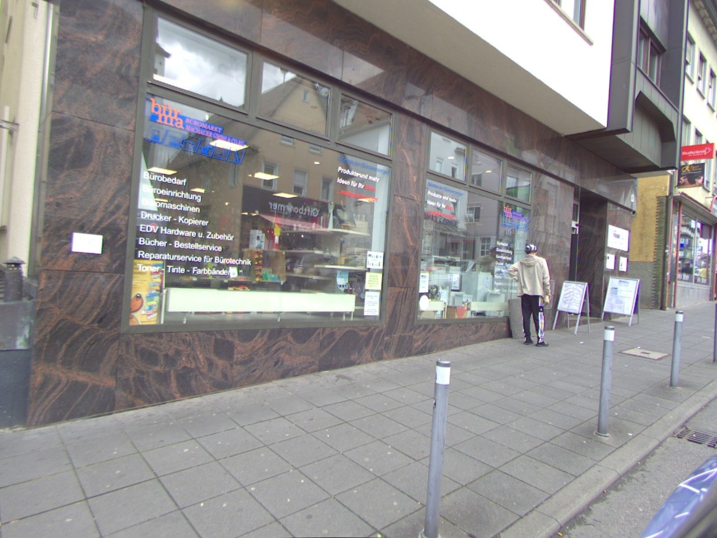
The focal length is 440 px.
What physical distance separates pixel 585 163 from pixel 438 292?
4.70 m

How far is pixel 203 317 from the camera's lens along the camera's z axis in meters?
4.75

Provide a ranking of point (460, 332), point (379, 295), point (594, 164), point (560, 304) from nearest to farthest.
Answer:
point (379, 295), point (460, 332), point (560, 304), point (594, 164)

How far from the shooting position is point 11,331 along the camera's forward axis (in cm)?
331

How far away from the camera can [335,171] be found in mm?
10069

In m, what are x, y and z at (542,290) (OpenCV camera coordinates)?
(3.09, 0.35, 7.68)

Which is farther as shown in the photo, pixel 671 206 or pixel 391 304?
pixel 671 206

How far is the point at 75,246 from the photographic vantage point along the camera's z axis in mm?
3525

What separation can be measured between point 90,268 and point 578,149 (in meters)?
9.56

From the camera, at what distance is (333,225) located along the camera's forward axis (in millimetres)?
6868

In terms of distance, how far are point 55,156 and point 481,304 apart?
21.3ft

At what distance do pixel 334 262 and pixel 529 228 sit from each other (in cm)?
443

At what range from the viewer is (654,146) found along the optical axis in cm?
1048

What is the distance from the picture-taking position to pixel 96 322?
364cm

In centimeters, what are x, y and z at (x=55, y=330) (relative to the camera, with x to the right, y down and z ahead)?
(-242, 47, 344)

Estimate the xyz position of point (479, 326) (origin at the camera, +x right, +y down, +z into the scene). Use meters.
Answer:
(2.02, 0.92, 7.55)

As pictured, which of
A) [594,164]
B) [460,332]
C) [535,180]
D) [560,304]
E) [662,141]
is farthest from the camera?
[662,141]

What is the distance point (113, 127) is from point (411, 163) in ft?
12.5

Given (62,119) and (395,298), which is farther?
(395,298)

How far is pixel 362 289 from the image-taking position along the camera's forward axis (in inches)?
262

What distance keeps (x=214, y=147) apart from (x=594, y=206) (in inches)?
408

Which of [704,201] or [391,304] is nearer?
[391,304]

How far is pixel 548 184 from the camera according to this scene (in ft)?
29.4
